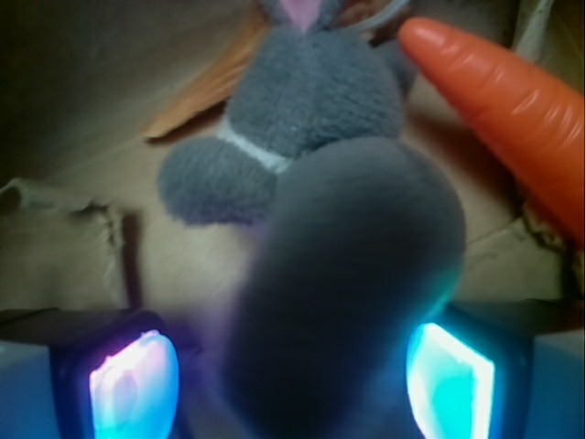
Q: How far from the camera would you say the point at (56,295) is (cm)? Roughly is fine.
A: Its depth is about 7 centimetres.
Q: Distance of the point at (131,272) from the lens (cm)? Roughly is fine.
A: The camera is 8 centimetres from the point at (131,272).
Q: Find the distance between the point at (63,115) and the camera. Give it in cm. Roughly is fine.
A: 8 centimetres, roughly.
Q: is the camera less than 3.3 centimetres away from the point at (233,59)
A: No.
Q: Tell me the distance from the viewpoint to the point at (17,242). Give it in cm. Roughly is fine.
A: Somewhere near 7 centimetres.
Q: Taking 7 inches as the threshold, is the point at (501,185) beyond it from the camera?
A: No.
